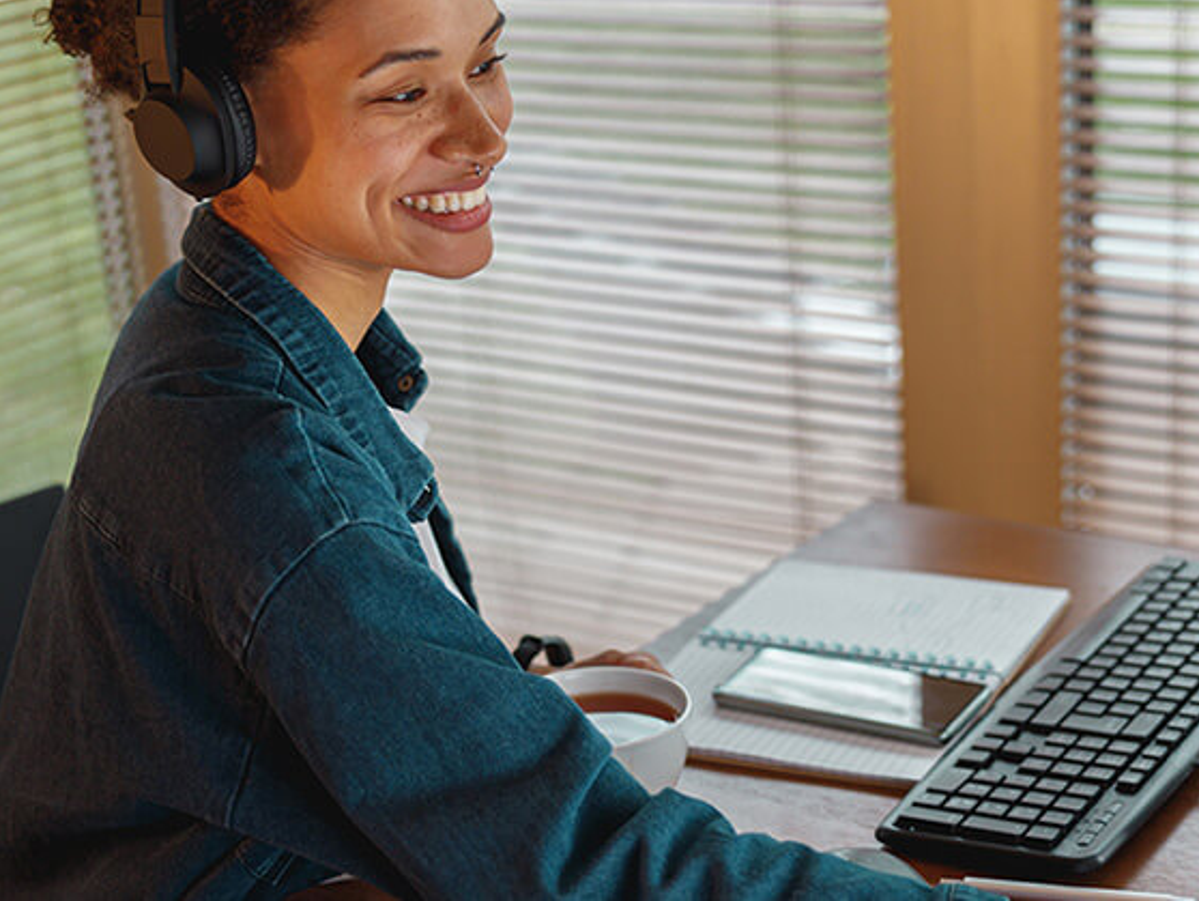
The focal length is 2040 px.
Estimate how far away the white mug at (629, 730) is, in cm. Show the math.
Edges: (572, 668), (673, 787)
Physical span ~ 8.8 cm
Apparent span = sqrt((673 - 572)**2 + (787 - 668)**2) = 156 px
Depth = focal length * physical span / apparent span = 2040 * 8.8 / 156 = 115.1 cm
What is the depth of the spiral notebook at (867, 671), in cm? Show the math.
Edges: (664, 661), (1070, 595)
Physical span ~ 29.6 cm
Apparent span = sqrt((1070 - 664)**2 + (661 - 595)**2) = 411 px
Depth = focal length * physical span / apparent span = 2040 * 29.6 / 411 = 146.9 cm
